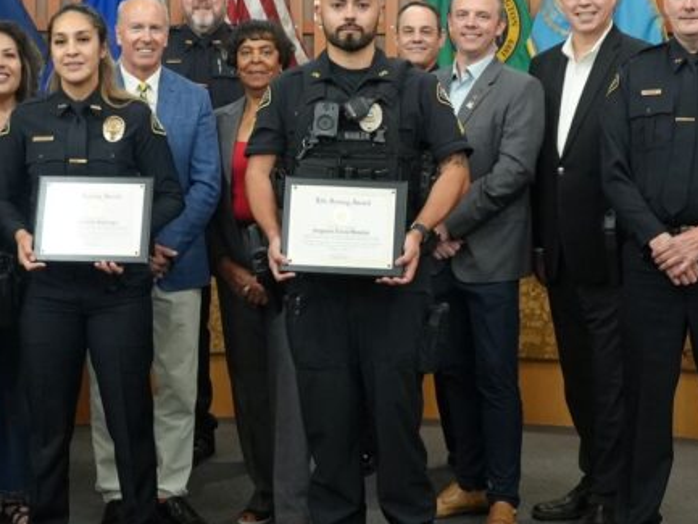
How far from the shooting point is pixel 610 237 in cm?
382

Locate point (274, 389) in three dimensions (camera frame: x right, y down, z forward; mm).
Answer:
(-248, 424, 4153)

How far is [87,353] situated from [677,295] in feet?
5.93

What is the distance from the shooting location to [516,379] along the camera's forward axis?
163 inches

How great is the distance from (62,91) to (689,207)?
6.04 feet

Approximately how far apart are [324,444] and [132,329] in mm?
651

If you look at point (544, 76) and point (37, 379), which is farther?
point (544, 76)

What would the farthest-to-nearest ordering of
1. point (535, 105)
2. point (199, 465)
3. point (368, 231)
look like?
1. point (199, 465)
2. point (535, 105)
3. point (368, 231)

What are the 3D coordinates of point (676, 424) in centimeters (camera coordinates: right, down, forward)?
(144, 71, 552)

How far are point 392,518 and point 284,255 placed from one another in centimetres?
81

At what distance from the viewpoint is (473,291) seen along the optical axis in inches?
161

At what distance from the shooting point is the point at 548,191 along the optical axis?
4.14 m

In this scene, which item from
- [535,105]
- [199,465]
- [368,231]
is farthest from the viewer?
[199,465]

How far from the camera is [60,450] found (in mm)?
3597

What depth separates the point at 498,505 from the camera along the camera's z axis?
412 cm

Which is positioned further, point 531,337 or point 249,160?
point 531,337

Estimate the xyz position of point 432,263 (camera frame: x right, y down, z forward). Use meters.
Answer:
(0.24, 0.00, 3.62)

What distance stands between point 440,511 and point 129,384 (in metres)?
1.33

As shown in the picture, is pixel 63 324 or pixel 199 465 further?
pixel 199 465

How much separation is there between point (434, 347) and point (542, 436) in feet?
7.71

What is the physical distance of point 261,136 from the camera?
347 centimetres

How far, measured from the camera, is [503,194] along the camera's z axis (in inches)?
157

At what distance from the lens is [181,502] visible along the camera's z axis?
167 inches
